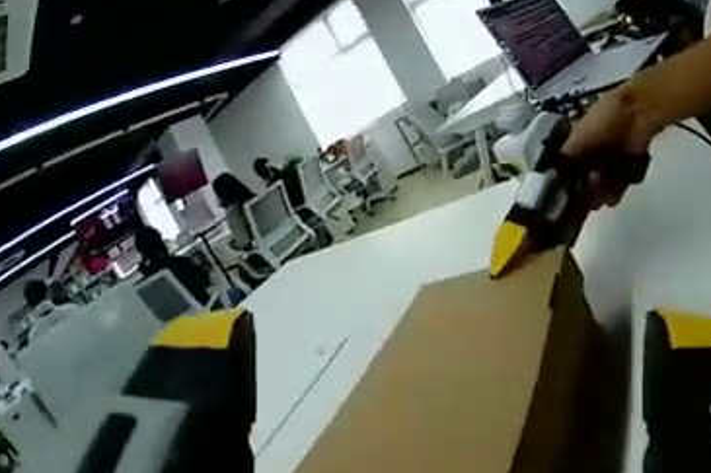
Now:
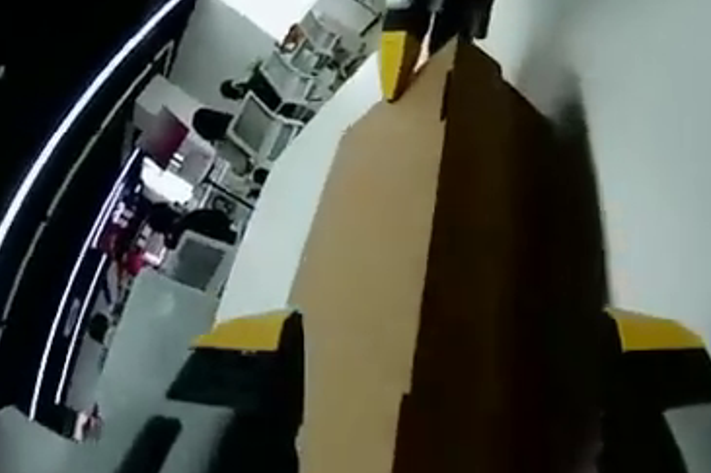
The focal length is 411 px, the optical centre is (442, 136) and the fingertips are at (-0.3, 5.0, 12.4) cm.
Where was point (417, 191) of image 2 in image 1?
[518, 361]
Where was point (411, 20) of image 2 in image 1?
[532, 219]
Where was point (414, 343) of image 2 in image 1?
out of view
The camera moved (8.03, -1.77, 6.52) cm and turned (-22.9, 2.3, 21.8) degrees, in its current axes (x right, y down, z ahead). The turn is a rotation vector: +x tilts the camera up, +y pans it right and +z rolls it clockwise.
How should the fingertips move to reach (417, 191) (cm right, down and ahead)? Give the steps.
Same point in image 1: (518, 361)
Lens distortion: too large to triangulate
Depth ≈ 20.0 cm
Right of the camera = (x - centre x) * depth / focal length = (417 - 442) * 20.0 / 411 = -1.2 cm
Down from the camera = (y - centre y) * depth / focal length = (191 - 136) * 20.0 / 411 = 2.7 cm
Offset = (right, down, depth) - fingertips = (-1.2, 2.7, 20.0) - (-0.3, 5.0, 12.4) = (-0.9, -2.3, 7.6) cm
Would closing now pinch that exact spot? no
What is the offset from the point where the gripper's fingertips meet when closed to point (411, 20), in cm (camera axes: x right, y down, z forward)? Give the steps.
Same point in image 1: (532, 219)
Lens distortion: small
With the camera's turn undone = (532, 219) rotated by (22.9, -2.3, -21.8) degrees = (509, 20)
Parallax in x = 509 - 411 = 98 px
Pixels from centre = 509 - 442 = 67 px
Depth = (focal length * move right - pixels from centre * move ahead) / parallax = (411 * 8.03 - 67 * 6.52) / 98 = (3300.33 - 436.84) / 98 = 2863.49 / 98 = 29.2 cm
Right of the camera ≈ -2.2 cm
Down from the camera ≈ -8.5 cm
Offset = (right, down, depth) - fingertips = (-2.2, -8.5, 29.2) - (-0.3, 5.0, 12.4) = (-1.9, -13.5, 16.8) cm
Would closing now pinch that exact spot? no
